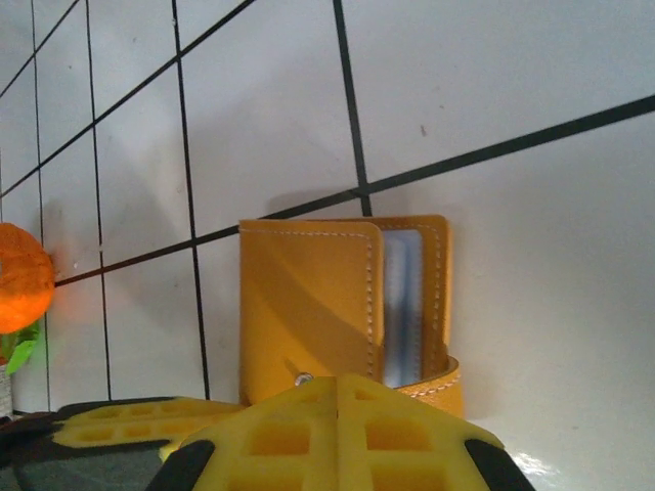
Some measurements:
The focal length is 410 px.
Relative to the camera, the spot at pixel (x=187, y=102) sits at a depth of 206 mm.
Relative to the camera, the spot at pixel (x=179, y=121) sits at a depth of 210 mm.
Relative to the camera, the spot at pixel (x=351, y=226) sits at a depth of 115 mm.
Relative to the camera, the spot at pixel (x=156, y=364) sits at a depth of 218 mm.
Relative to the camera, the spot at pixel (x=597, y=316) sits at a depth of 100 mm.
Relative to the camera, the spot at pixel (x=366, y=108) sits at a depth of 141 mm.
